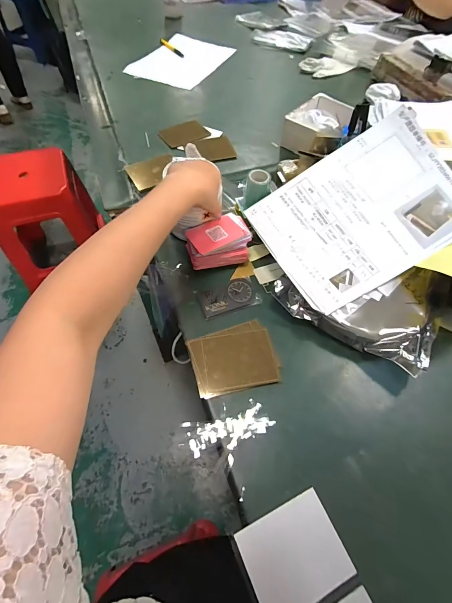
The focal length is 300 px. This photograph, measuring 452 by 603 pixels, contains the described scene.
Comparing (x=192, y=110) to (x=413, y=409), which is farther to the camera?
(x=192, y=110)

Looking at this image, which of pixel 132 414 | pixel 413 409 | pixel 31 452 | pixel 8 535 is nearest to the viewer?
pixel 8 535

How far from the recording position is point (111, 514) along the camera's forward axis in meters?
0.91

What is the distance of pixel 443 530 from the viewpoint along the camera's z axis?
328 mm

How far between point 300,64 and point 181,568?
1146mm

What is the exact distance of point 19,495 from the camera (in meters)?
0.15

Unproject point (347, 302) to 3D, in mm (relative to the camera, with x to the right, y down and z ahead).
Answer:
(169, 2, 411)

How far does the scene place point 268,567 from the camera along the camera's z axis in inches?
11.95

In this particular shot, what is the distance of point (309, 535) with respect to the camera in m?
0.32

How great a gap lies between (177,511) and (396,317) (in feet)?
2.92

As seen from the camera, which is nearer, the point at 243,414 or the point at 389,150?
the point at 243,414

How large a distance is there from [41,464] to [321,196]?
0.46 meters

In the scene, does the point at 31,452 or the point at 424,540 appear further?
the point at 424,540

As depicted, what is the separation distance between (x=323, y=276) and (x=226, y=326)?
0.16 meters

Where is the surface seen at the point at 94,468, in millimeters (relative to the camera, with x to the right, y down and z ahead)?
(-425, 543, 970)

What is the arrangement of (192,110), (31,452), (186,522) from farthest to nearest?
(186,522) > (192,110) > (31,452)

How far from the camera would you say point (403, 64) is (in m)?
0.73

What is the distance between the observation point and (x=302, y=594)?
293 millimetres

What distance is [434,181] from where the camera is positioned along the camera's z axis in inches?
17.59

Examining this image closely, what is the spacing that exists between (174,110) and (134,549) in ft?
4.05

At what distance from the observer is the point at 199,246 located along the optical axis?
0.46 m

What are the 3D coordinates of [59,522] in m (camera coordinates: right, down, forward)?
(-0.091, 0.122, 0.165)

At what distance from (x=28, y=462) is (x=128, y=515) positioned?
953 millimetres
